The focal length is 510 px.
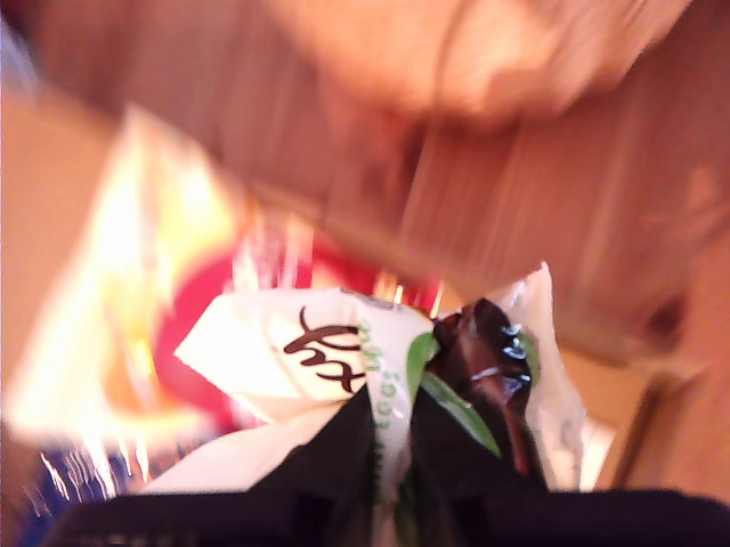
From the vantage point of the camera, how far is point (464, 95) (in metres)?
0.238

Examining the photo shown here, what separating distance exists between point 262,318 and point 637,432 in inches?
6.83

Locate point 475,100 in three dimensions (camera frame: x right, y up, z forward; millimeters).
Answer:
(48, 84, 243)

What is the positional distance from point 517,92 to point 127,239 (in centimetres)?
17.7

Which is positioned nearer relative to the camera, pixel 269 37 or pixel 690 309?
pixel 690 309

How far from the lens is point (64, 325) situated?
203mm

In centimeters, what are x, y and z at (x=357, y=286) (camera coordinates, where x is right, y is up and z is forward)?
(-0.7, -0.3, 22.8)

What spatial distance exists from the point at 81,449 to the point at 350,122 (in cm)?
20.7

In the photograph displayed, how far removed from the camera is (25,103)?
0.747 feet

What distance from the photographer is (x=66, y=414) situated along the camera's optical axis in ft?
0.662

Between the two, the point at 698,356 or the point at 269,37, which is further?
the point at 269,37

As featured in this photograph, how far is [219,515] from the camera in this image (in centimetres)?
5.5

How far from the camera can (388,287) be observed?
0.773 feet

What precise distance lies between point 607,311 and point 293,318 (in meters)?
0.159

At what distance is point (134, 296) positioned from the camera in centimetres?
21.0

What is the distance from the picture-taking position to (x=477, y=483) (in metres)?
0.079

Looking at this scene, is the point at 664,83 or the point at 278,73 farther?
the point at 278,73
